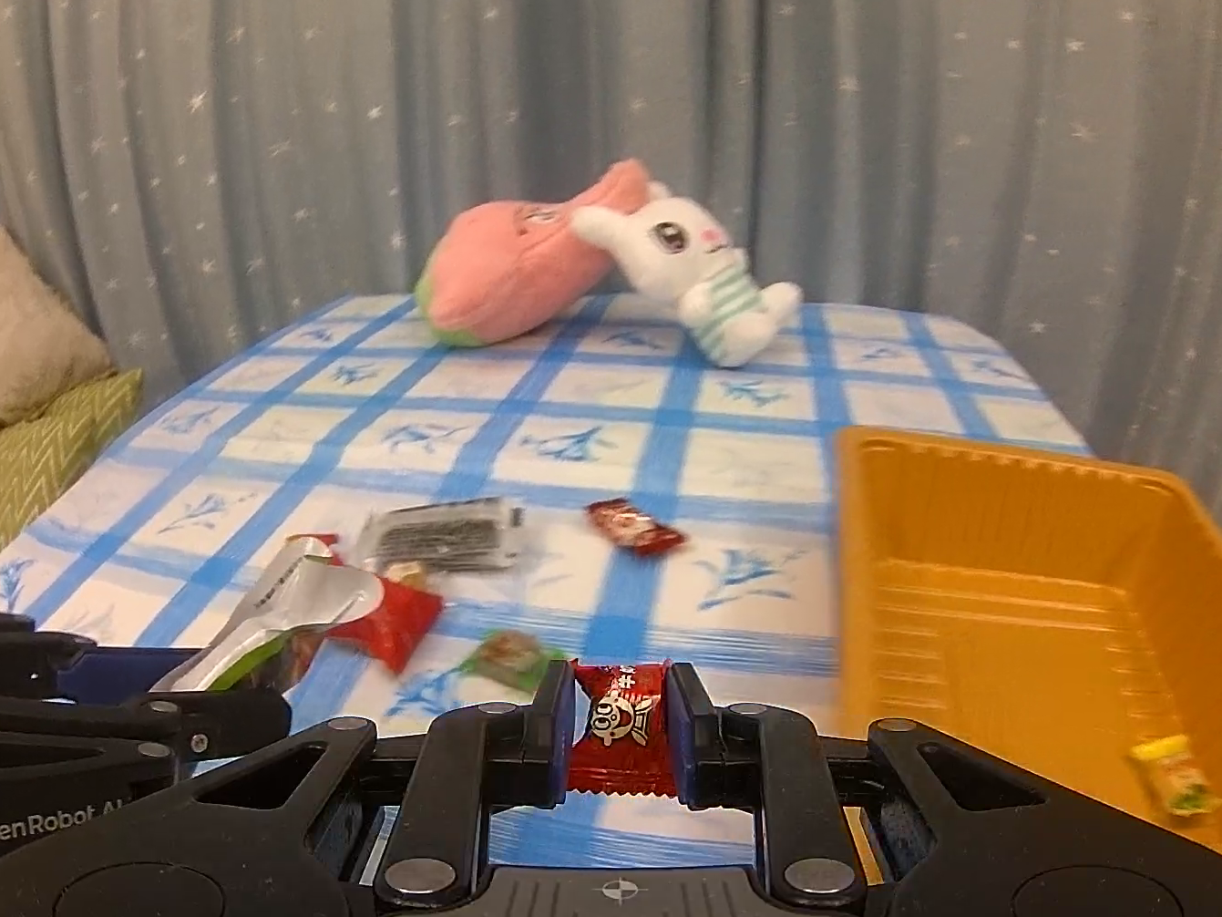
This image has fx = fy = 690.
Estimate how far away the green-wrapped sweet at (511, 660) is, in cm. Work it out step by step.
Physical size ~ 2.4 cm
Edge pixels: (504, 686), (520, 631)
Size in pixels = sqrt((520 - 504)**2 + (686 - 631)**2) = 57 px
Distance = focal length * physical size / size in pixels = 690 * 2.4 / 57 = 29.1 cm
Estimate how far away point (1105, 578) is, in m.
0.306
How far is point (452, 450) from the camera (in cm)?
44.0
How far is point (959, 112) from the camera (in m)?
0.611
